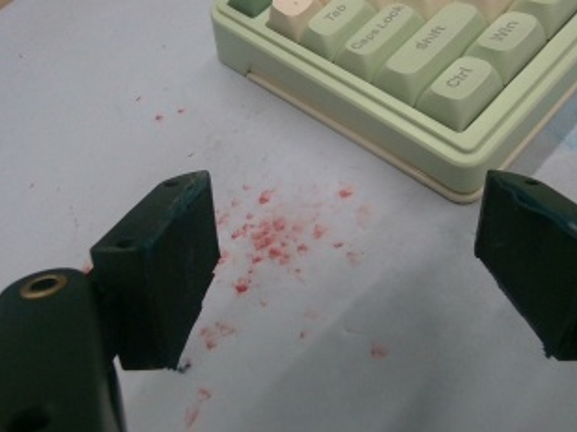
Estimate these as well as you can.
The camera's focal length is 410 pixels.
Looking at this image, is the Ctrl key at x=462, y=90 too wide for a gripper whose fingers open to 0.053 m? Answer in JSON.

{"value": false}

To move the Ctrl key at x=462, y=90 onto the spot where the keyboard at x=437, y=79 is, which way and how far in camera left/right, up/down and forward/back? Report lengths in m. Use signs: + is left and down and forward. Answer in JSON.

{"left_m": 0.006, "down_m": -0.005, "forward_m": 0.005}

